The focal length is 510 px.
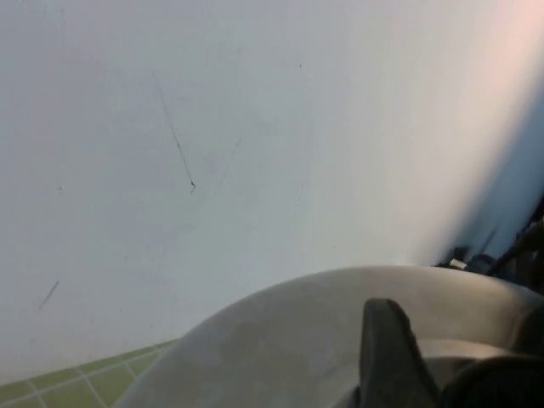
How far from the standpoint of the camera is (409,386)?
77mm

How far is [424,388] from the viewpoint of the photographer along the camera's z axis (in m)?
0.076

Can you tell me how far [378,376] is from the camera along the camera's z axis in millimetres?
80
